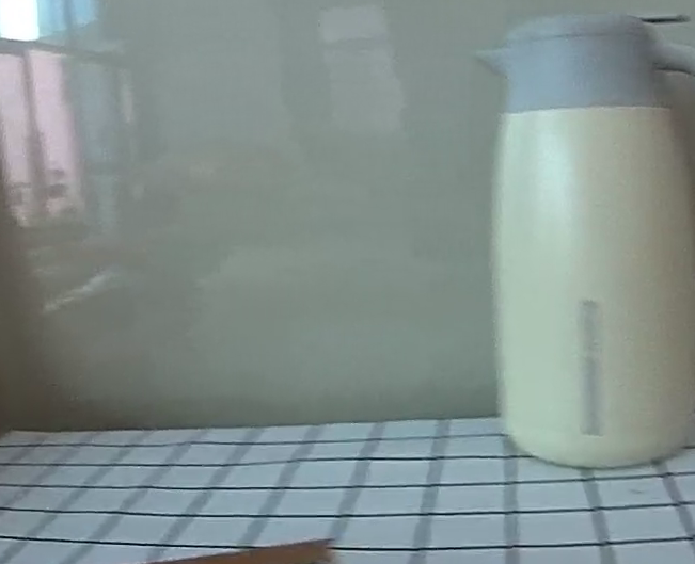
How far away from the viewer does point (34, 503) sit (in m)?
0.495

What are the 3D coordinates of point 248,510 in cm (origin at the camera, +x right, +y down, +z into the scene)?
(-5.9, 13.4, 45.7)

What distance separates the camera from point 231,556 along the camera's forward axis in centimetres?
30.5

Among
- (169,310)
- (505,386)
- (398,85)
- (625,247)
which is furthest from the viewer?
(169,310)

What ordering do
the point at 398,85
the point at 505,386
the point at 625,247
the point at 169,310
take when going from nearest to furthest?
the point at 625,247, the point at 505,386, the point at 398,85, the point at 169,310

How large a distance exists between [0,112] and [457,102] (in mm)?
395

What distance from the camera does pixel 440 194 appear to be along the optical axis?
59.7 centimetres

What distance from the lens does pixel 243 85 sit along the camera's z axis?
614 mm

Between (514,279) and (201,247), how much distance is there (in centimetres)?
27.2

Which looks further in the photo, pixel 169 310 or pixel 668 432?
pixel 169 310

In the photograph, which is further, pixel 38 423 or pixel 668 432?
pixel 38 423

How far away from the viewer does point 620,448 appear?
45.2 centimetres

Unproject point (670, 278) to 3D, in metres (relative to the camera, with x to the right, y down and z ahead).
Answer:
(0.193, -0.006, 0.451)

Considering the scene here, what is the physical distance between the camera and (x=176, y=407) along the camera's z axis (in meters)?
0.661

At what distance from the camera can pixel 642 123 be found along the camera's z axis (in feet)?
1.447

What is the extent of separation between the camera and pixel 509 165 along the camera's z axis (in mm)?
476

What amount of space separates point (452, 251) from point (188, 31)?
0.900ft

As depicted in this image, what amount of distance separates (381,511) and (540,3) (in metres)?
0.384

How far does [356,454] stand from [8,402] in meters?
0.363

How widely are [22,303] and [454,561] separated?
0.474 m

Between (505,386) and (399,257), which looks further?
(399,257)

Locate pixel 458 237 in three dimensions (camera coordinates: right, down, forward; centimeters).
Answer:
(8.3, -3.4, 59.8)

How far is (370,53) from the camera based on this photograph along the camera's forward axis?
0.592m
